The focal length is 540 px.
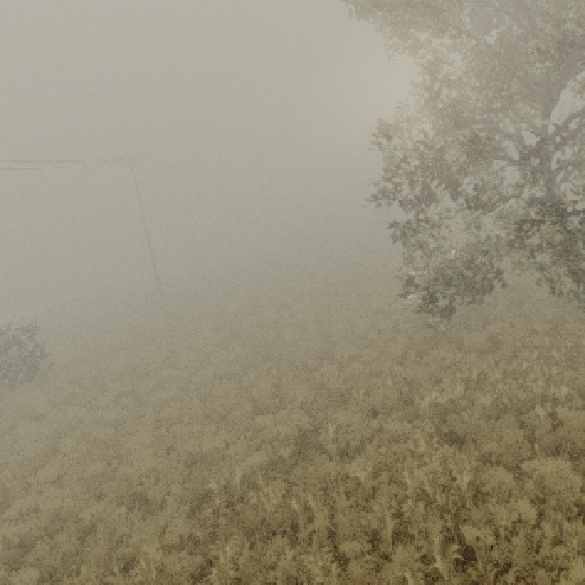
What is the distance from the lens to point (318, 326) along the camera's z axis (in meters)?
22.1

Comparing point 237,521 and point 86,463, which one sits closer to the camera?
point 237,521

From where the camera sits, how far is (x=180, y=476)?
12.6 metres

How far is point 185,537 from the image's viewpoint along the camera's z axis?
10133 millimetres

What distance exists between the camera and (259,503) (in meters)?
10.1

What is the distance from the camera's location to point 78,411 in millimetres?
19051

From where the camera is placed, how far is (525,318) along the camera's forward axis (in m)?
16.4

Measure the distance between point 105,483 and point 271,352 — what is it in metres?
7.72

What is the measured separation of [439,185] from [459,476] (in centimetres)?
909

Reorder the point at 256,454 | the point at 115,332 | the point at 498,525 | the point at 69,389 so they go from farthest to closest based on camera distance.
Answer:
the point at 115,332
the point at 69,389
the point at 256,454
the point at 498,525

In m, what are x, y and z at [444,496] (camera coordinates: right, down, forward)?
(2.34, 3.03, 8.31)

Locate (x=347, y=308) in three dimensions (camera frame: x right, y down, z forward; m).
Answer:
(2.55, 0.62, 24.00)

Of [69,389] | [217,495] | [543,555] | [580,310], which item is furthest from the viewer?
[69,389]

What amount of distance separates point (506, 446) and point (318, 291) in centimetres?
2018

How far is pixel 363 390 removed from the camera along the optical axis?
13.6 m

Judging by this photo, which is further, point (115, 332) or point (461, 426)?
point (115, 332)

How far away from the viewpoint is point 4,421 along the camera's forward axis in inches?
826

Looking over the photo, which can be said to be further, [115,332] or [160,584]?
[115,332]

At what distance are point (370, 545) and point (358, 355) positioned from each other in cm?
964

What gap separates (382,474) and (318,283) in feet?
75.2

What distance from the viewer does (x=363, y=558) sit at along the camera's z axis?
7.63m

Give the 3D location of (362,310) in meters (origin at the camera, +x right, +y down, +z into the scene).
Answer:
(3.16, 0.69, 23.51)
